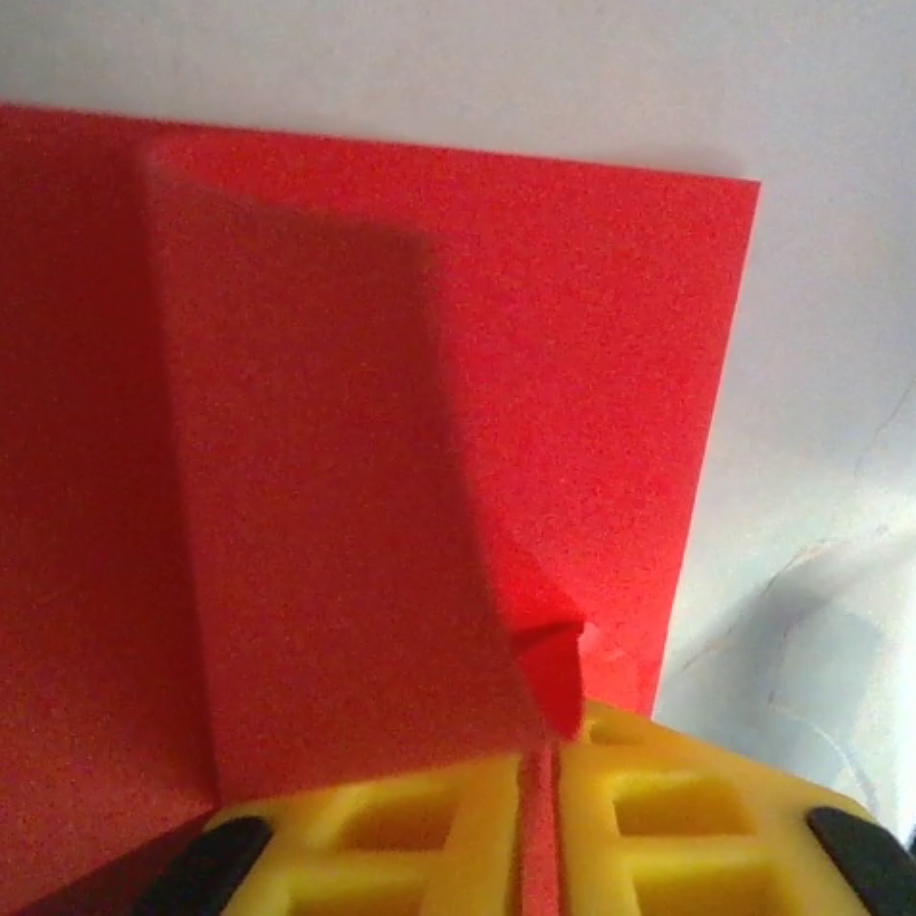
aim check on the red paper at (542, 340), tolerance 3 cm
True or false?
False.

